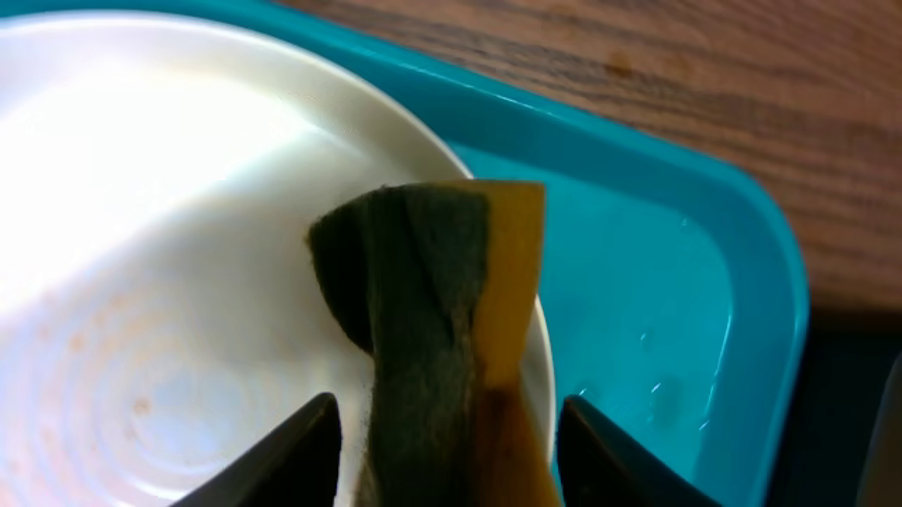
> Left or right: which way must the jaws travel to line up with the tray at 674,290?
right
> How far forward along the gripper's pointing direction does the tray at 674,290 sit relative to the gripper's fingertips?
6.0cm
